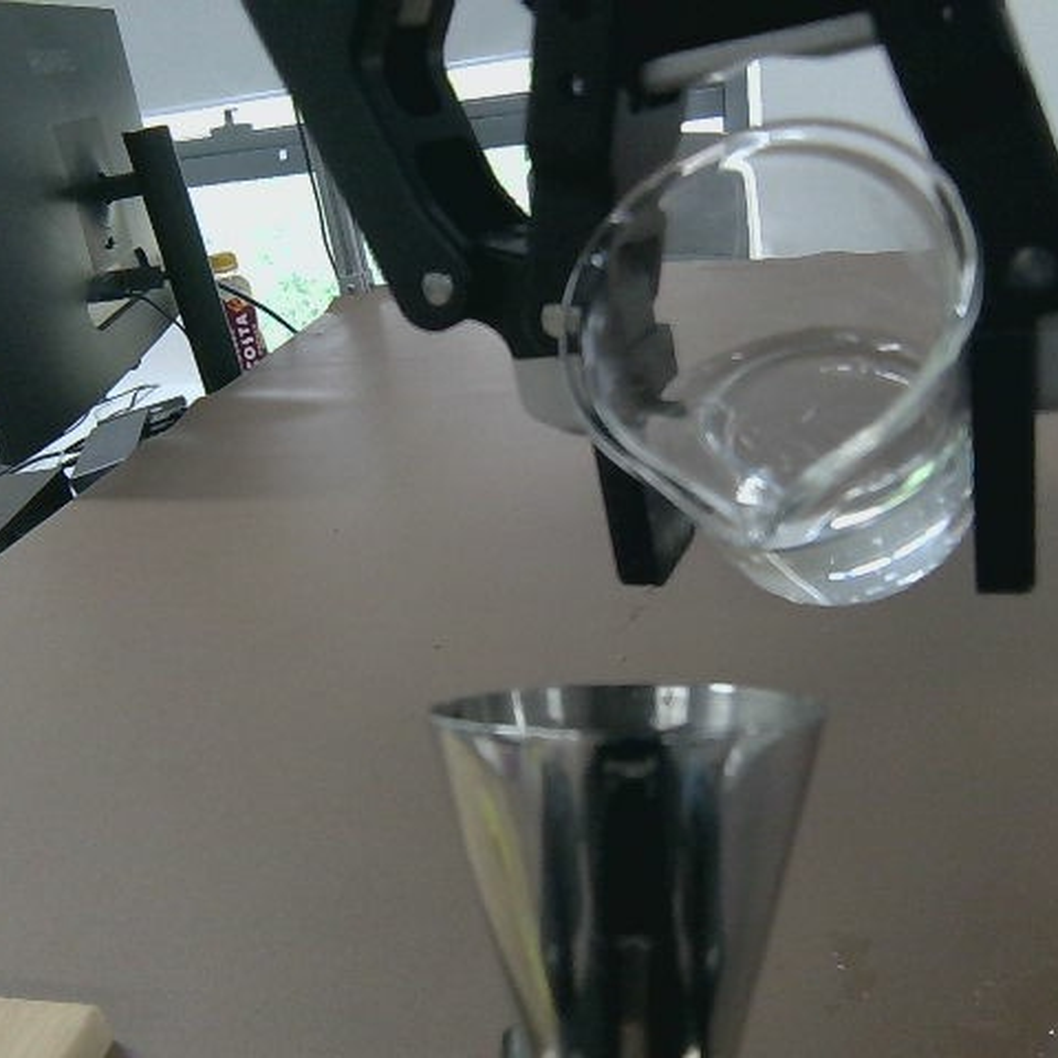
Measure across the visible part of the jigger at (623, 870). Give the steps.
Real size ≈ 3.5 cm
Edge pixels: (474, 870), (783, 870)
Size in pixels = 783 - 474 = 309 px
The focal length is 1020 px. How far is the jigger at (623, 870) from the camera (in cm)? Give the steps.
Depth = focal length * real size / size in pixels = 1020 * 3.5 / 309 = 11.6 cm
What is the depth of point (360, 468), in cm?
74.1
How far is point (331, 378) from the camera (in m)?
0.958
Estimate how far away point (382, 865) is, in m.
0.381
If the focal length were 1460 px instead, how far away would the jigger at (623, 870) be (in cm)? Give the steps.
Depth = focal length * real size / size in pixels = 1460 * 3.5 / 309 = 16.5 cm
